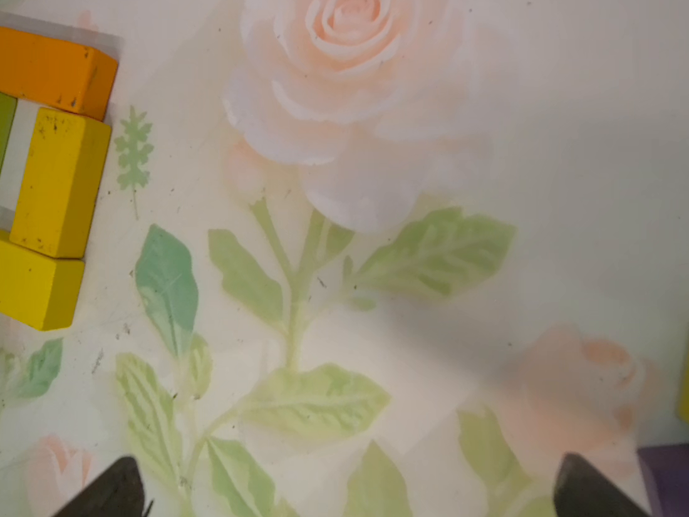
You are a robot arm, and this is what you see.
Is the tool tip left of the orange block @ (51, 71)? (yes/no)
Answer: No
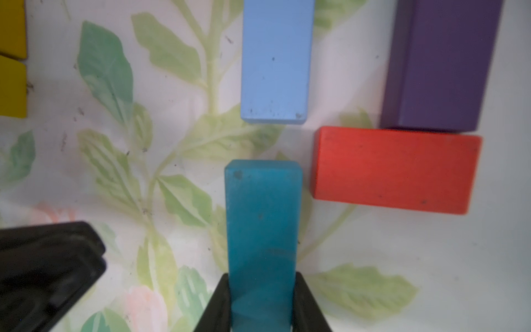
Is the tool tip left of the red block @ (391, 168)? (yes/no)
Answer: Yes
